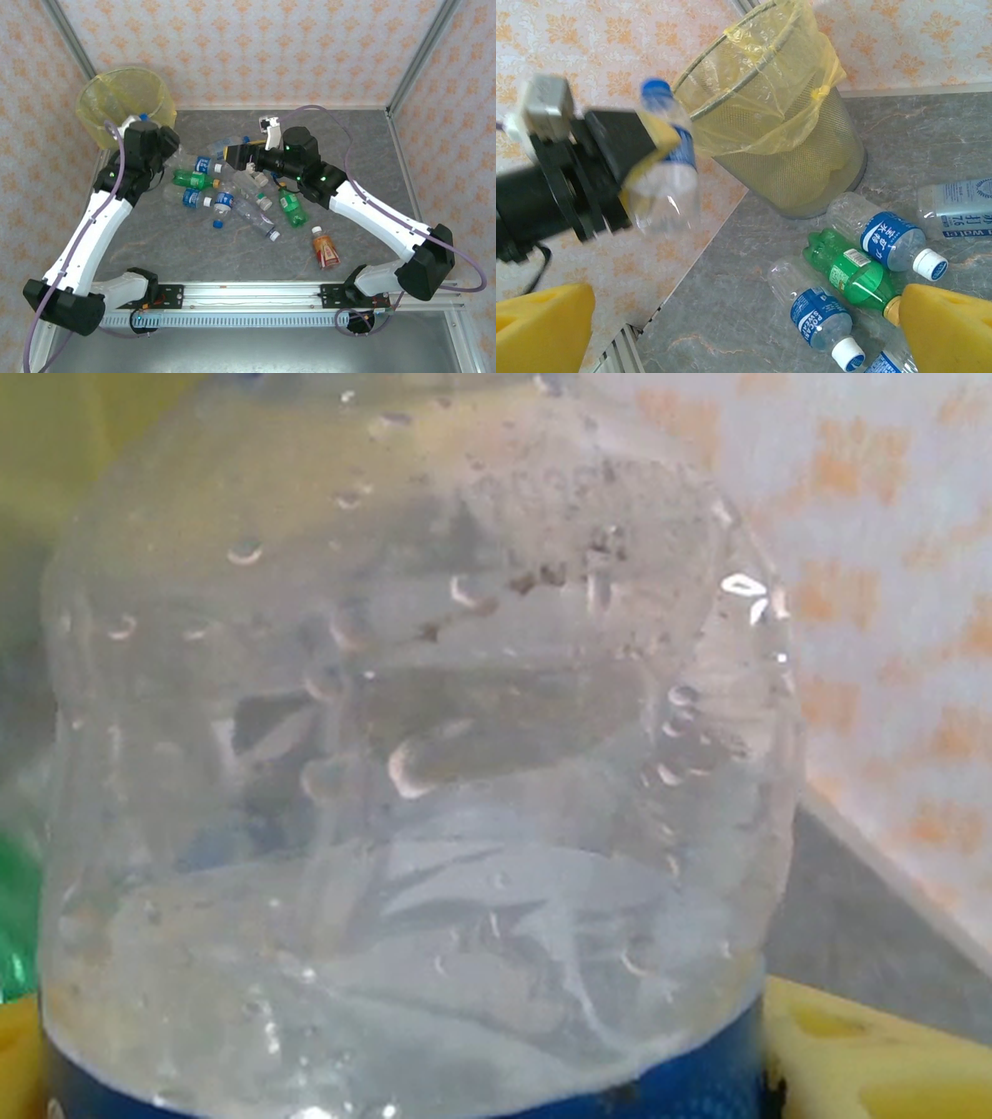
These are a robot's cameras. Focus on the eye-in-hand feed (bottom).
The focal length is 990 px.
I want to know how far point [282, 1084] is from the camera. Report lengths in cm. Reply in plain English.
Relative to the camera, point [282, 1084] sits at a depth of 6.1 cm.

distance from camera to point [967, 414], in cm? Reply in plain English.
Point [967, 414] is at a depth of 48.9 cm.

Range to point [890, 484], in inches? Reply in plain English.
Point [890, 484] appears at a camera distance of 20.9 in.

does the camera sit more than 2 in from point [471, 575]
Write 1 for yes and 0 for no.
1

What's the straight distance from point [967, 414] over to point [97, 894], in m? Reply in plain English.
The actual distance between point [967, 414] and point [97, 894] is close to 0.522 m.

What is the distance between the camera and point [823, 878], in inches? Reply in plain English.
The distance between the lens and point [823, 878] is 26.6 in.

